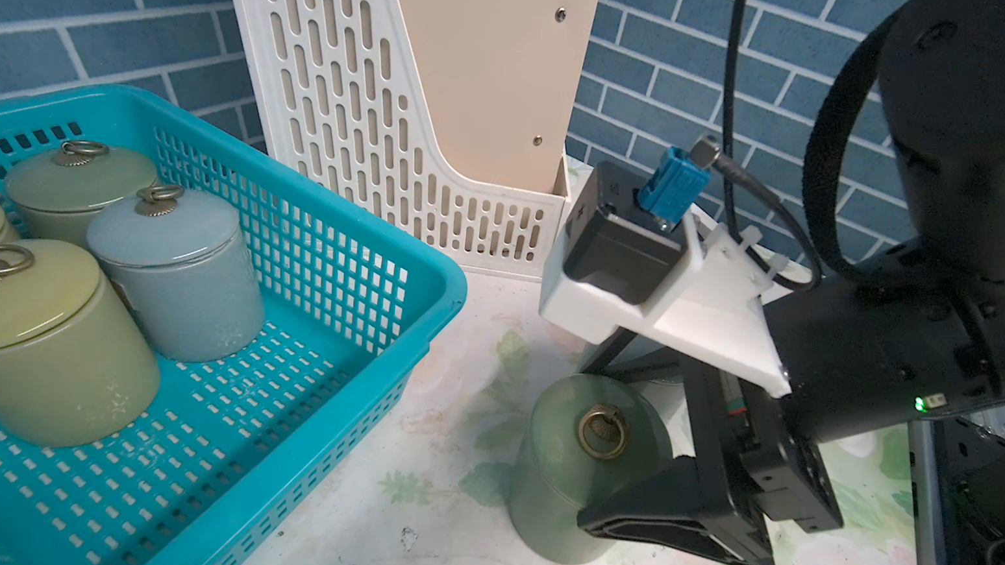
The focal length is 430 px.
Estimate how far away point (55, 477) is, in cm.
25.6
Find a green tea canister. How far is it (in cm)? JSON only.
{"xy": [556, 465], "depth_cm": 21.9}
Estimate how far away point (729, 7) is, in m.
0.508
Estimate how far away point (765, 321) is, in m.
0.168
